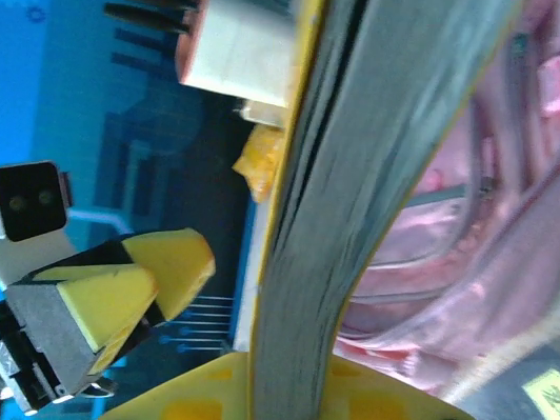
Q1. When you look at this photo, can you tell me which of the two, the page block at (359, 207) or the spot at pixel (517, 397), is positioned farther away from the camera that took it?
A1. the spot at pixel (517, 397)

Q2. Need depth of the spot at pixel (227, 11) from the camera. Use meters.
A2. ~0.533 m

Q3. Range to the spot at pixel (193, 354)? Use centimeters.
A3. ~85.0 cm

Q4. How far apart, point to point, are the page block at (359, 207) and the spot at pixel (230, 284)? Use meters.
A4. ~0.838 m

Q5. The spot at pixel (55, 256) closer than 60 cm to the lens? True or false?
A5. true

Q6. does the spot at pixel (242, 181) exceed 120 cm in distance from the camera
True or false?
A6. false

